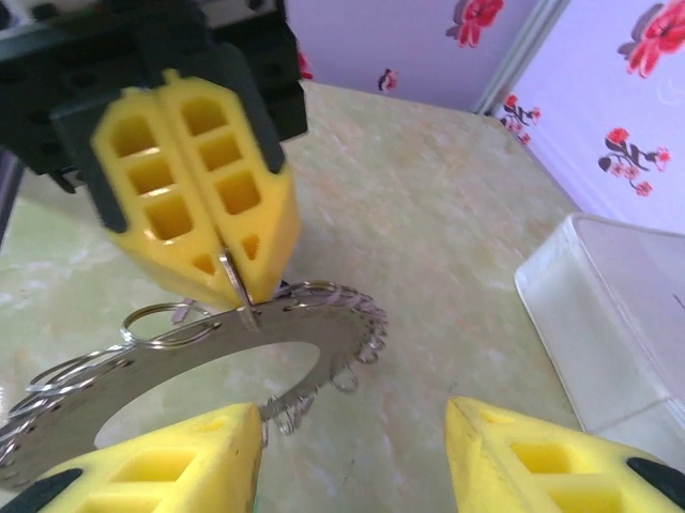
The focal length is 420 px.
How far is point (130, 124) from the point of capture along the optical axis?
0.111m

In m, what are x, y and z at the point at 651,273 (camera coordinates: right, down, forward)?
(0.301, 0.016, 0.406)

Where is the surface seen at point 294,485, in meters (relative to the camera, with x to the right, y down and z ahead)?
(-0.032, 0.145, 0.262)

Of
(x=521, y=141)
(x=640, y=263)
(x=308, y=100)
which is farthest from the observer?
(x=521, y=141)

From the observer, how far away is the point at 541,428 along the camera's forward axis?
74mm

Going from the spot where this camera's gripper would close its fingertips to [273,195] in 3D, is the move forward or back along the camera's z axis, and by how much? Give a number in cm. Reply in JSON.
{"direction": "forward", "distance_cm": 2.1}

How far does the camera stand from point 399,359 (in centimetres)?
35.2

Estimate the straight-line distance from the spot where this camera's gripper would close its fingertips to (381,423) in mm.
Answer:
234

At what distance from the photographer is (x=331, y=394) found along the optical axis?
1.020 feet

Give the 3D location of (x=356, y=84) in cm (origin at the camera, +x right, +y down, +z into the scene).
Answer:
(2.1, -31.7, 76.5)

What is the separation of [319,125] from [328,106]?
2.42 inches

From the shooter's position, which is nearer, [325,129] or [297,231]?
[297,231]

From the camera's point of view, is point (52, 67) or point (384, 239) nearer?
point (52, 67)

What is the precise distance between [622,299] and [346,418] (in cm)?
26.0

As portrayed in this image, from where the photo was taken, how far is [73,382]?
10.7cm

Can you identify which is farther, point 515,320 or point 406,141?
point 406,141

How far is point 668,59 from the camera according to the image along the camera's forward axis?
1.858 ft

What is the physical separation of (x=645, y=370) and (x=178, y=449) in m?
0.366

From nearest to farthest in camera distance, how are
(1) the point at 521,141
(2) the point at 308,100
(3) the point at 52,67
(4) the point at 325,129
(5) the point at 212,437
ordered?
(5) the point at 212,437 < (3) the point at 52,67 < (4) the point at 325,129 < (2) the point at 308,100 < (1) the point at 521,141

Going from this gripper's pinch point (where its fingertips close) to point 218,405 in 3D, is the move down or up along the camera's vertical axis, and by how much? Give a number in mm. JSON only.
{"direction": "down", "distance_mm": 63}

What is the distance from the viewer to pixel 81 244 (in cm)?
32.4

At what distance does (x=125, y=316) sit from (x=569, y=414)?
0.382 m

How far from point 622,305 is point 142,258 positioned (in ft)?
1.267

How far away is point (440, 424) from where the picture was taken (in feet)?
1.062

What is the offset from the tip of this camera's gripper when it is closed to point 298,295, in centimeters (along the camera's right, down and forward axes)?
(-1.5, -2.6, 2.4)

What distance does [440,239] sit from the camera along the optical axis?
0.482 meters

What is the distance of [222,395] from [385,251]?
22.3cm
